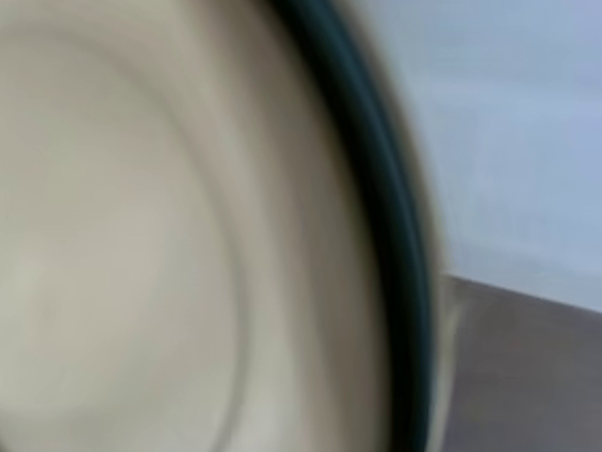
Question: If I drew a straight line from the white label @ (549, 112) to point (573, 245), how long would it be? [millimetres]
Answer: 29 mm

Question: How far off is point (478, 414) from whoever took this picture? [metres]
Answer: Approximately 0.178 m.

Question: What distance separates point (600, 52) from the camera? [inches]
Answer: Around 5.8 in.

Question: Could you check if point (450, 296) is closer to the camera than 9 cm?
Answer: No.

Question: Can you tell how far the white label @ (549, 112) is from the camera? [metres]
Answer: About 0.152 m from the camera.

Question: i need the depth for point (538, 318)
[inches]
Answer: Depth: 6.6 in.

